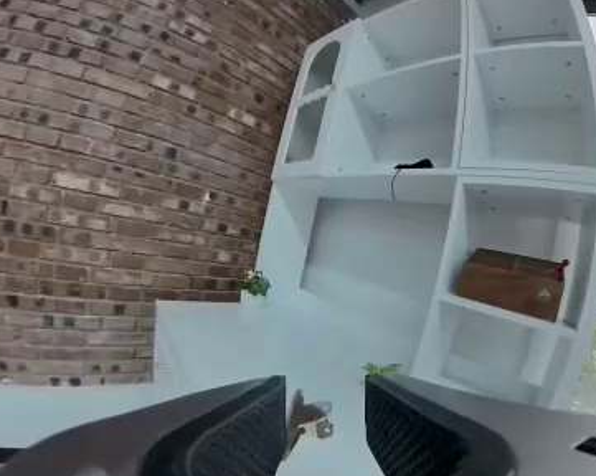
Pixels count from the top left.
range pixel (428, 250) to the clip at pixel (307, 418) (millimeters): 651
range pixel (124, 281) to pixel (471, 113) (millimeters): 1127
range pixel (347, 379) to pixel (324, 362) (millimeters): 82
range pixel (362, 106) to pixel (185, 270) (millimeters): 886
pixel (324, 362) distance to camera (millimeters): 584
